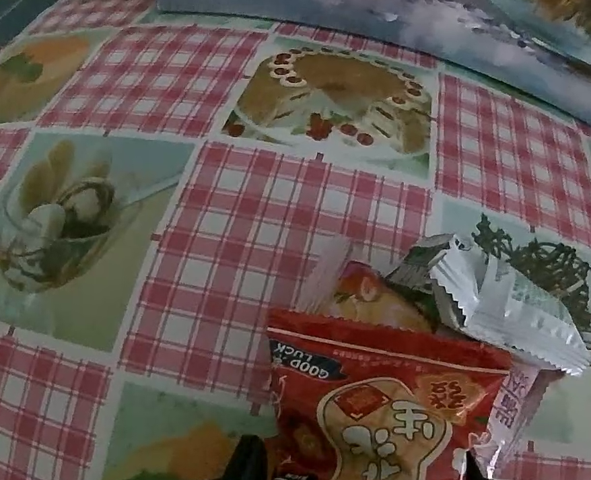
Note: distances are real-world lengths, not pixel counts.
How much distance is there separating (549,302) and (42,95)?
1.037ft

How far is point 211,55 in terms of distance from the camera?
259 mm

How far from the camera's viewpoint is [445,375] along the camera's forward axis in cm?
10.3

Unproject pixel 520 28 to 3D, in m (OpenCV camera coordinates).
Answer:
(0.153, -0.167, 0.243)

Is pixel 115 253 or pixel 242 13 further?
pixel 242 13

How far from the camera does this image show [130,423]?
0.14 metres

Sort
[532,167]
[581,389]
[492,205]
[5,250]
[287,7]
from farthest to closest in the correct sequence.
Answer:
[287,7] > [532,167] > [492,205] > [5,250] > [581,389]

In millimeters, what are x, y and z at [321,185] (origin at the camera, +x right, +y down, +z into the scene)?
(12, -27, 203)

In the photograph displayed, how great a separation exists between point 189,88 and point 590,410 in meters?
0.29

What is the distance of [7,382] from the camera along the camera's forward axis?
144mm

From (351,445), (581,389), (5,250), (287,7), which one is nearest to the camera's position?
(351,445)

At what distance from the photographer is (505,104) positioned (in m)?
0.26

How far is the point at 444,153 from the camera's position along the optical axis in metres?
0.22

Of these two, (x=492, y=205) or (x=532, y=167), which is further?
(x=532, y=167)

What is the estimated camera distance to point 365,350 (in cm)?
11.2

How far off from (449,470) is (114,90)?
0.27 m

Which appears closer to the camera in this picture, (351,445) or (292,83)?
(351,445)

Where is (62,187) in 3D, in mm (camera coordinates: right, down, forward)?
(-125, -35, 197)

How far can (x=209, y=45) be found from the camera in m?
0.27

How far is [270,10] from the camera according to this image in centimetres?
28.4

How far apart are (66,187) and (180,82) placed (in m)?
0.10

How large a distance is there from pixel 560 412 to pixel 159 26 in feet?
1.19

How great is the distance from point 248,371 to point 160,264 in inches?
2.46
